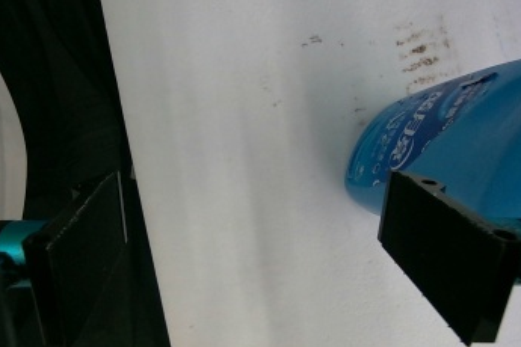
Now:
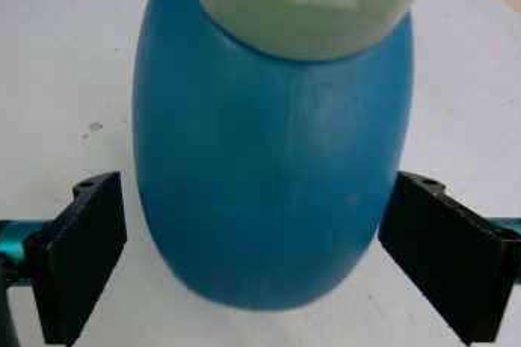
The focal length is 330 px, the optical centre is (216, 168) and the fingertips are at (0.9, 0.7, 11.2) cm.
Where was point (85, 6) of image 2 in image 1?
out of view
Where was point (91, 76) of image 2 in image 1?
out of view
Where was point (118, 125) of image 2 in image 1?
[334, 46]
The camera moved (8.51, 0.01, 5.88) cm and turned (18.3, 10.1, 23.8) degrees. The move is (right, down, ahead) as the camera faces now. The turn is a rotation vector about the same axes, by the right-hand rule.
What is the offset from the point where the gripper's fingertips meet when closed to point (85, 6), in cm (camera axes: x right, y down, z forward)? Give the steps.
Same point in image 1: out of view, so can't triangulate
Depth ≈ 26.1 cm
Right of the camera ≈ -10.5 cm
Down from the camera ≈ -13.0 cm
From the fingertips = (right, down, depth) - fingertips = (-10.5, -13.0, 26.1) - (0.9, 0.7, 11.2) = (-11.4, -13.7, 14.9) cm
Between the fingers? no
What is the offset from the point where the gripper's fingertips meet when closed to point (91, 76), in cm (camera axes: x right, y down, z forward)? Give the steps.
Same point in image 1: out of view, so can't triangulate
Depth ≈ 24.1 cm
Right of the camera = (x - centre x) × depth / focal length = (91 - 216) × 24.1 / 330 = -9.1 cm
Down from the camera = (y - centre y) × depth / focal length = (76 - 168) × 24.1 / 330 = -6.7 cm
From the fingertips = (right, down, depth) - fingertips = (-9.1, -6.7, 24.1) - (0.9, 0.7, 11.2) = (-10.0, -7.4, 12.9) cm
Between the fingers? no
